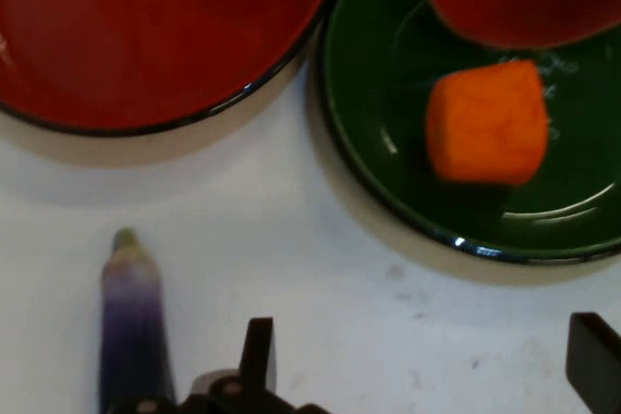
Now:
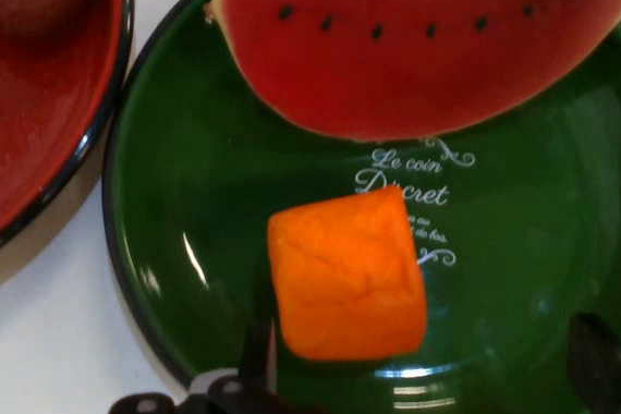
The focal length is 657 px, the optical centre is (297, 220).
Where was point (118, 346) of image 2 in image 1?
[312, 179]
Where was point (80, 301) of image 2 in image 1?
[286, 148]
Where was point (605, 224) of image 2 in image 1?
out of view
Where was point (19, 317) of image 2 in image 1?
[245, 155]
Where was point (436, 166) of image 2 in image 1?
[547, 70]
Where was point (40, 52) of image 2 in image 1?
out of view
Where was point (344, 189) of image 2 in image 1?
hidden
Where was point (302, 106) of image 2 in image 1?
[458, 14]
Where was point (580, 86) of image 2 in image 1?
out of view
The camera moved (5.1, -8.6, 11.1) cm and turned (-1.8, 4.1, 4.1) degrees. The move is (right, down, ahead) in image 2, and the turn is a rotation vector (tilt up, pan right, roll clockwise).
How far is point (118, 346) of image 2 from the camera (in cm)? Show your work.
Match in image 1: (312, 179)
Lens distortion: small
Without the rotation = (312, 179) rotated by (1.8, -4.1, -4.1) degrees = (261, 159)
Disparity in y = 159 − 346 = -187 px
Pixels from centre = 159 − 220 = -61 px
Depth = (focal length × move down − pixels from centre × move ahead) / disparity = (657 × (-8.6) − (-61) × 11.1) / (-187) = (-5650.2 − (-677.1)) / (-187) = -4973.1 / (-187) = 26.6 cm
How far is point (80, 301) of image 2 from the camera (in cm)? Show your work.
Match in image 1: (286, 148)
Lens distortion: small
Without the rotation = (286, 148) rotated by (1.8, -4.1, -4.1) degrees = (233, 129)
Disparity in y = 129 − 301 = -172 px
Pixels from centre = 129 − 220 = -91 px
Depth = (focal length × move down − pixels from centre × move ahead) / disparity = (657 × (-8.6) − (-91) × 11.1) / (-172) = (-5650.2 − (-1010.1)) / (-172) = -4640.1 / (-172) = 27.0 cm
